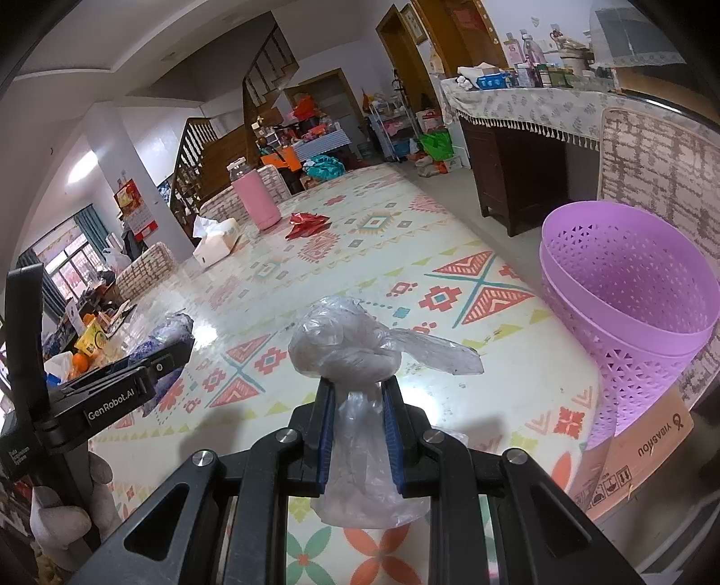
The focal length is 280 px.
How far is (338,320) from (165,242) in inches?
128.29

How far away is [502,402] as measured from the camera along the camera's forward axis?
0.470ft

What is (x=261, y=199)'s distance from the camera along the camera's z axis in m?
0.584

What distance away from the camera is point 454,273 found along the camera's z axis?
0.808 feet

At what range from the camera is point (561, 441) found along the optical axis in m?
0.108

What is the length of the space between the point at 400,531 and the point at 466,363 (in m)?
0.099

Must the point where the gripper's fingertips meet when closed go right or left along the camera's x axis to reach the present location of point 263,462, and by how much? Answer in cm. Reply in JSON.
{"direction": "left", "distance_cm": 2.5}

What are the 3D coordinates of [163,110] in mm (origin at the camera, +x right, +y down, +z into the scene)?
(-3417, -3566, 3002)

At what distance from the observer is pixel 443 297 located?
23.0cm

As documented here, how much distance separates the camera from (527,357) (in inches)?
6.15

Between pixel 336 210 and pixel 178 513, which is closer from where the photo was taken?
pixel 178 513

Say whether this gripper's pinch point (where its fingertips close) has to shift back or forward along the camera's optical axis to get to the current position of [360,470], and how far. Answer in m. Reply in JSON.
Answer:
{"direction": "back", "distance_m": 0.032}

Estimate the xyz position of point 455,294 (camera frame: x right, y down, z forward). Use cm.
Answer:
(8.6, -1.3, 22.6)

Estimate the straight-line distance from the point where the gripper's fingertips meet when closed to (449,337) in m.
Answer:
0.098

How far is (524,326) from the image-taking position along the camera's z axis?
0.572 ft

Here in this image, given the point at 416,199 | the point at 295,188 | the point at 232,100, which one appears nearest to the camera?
the point at 416,199

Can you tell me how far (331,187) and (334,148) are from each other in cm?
246.0

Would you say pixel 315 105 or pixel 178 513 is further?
pixel 315 105

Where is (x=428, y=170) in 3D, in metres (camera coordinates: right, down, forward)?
(0.828, -1.575, 2.757)

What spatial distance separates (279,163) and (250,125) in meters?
0.939

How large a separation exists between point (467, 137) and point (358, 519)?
1827 millimetres

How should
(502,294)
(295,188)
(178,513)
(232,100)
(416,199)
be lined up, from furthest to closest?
(232,100)
(295,188)
(416,199)
(502,294)
(178,513)

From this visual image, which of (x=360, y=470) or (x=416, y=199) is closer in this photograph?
(x=360, y=470)

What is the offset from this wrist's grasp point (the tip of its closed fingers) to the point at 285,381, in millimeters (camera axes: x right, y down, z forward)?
(-61, 25, 100)

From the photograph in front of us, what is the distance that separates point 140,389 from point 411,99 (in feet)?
13.922

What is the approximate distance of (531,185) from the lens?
49.28 inches

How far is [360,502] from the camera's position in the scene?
0.094 metres
